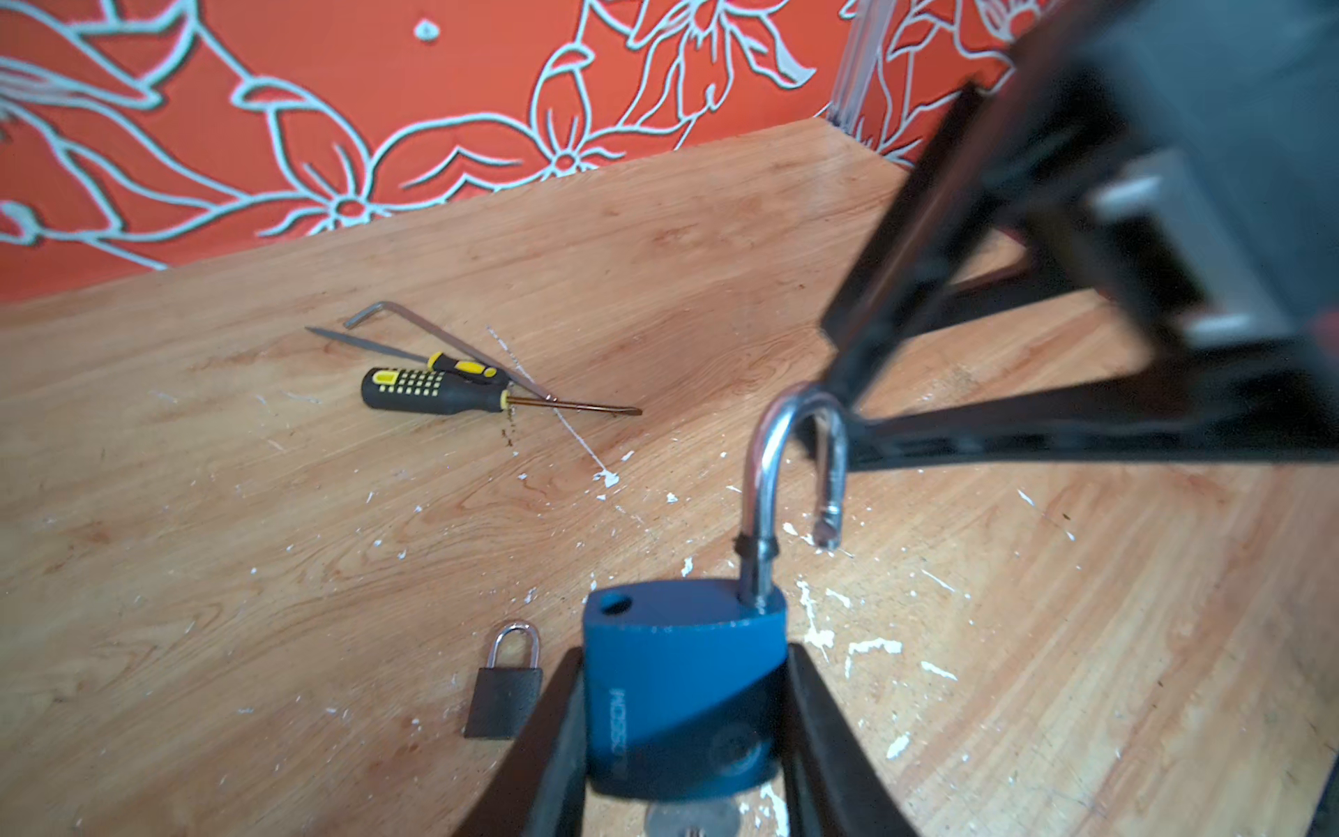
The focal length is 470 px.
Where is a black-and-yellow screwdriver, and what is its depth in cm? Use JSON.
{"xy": [411, 390], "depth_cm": 32.0}
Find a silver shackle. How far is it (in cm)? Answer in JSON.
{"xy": [806, 399], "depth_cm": 9.9}
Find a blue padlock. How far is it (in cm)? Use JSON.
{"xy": [685, 643], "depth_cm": 8.1}
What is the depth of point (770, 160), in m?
0.617
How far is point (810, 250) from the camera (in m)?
0.505
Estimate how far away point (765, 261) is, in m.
0.487
